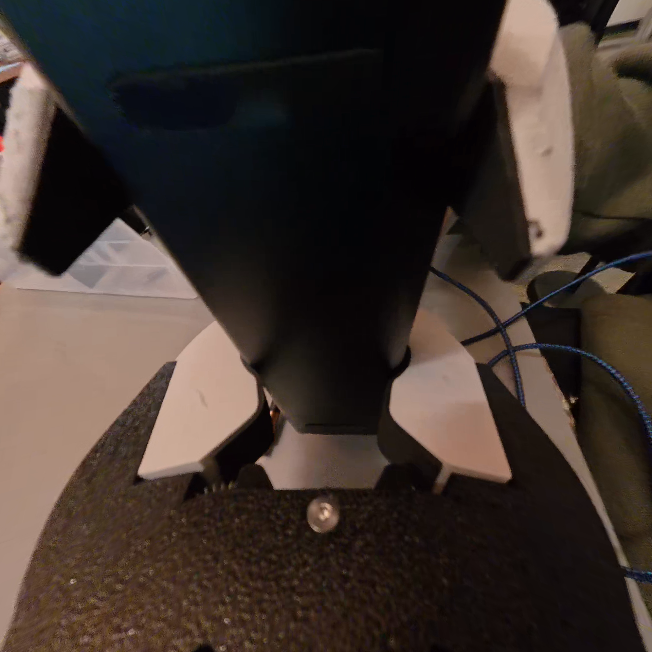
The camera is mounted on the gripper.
**Question:** Between the point at 333,338 and the point at 356,441, what's closest to the camera? Format: JSON
**Answer:** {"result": "point at 333,338"}

**Question:** The point at 318,481 — depth? (in inches) Format: JSON
**Answer:** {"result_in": 6.5}

**Question:** Guess how far the point at 582,325 is from the lens. (in inches) Format: JSON
**Answer:** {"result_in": 8.2}

